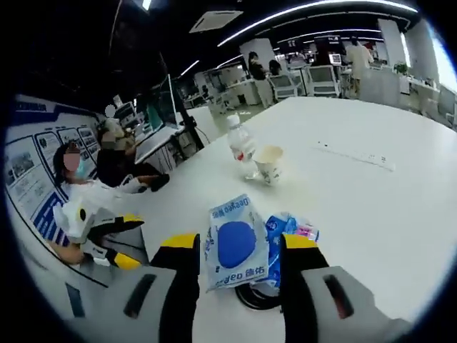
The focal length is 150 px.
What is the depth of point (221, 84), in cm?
493.2
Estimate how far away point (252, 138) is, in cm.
37.4
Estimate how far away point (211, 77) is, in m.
4.75
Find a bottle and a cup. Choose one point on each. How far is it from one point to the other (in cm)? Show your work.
Bottle: at (241, 142), depth ≈ 35.6 cm
Cup: at (267, 158), depth ≈ 34.1 cm
Gap across the image ≈ 7.1 cm
Depth gap = 35.6 - 34.1 = 1.5 cm
Total distance = √(gap across the image² + depth gap²) = √(7.1² + 1.5²) = 7.3 cm
